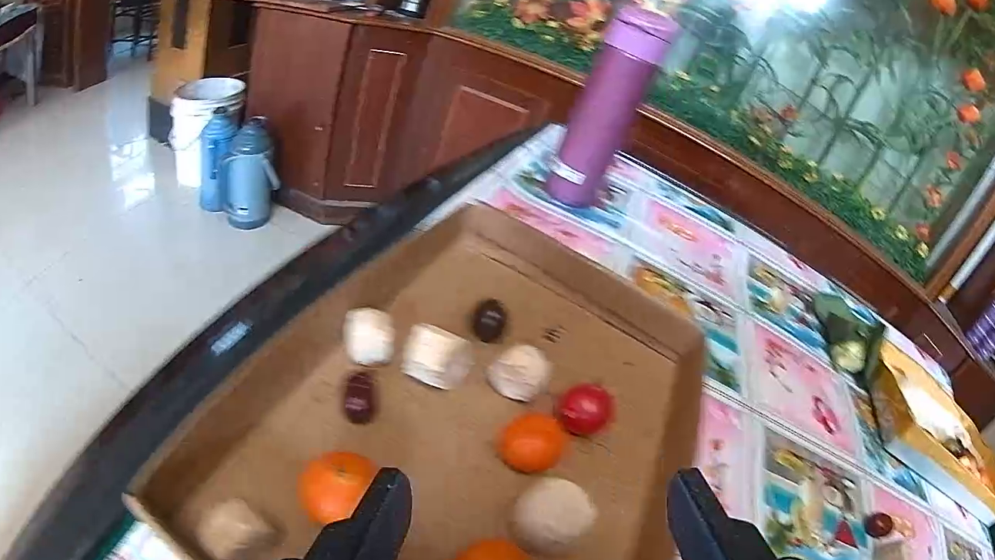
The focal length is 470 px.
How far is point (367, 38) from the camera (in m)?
1.083
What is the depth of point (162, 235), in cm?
118.3
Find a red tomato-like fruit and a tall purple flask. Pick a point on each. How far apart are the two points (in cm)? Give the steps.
Red tomato-like fruit: pixel (587, 407), depth ≈ 25.5 cm
Tall purple flask: pixel (639, 38), depth ≈ 36.1 cm
Offset in the image plane ≈ 32.4 cm
Depth offset = 36.1 − 25.5 = 10.6 cm
Distance = √(offset in the image plane² + depth offset²) = √(32.4² + 10.6²) = 34.1 cm
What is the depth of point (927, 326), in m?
1.201
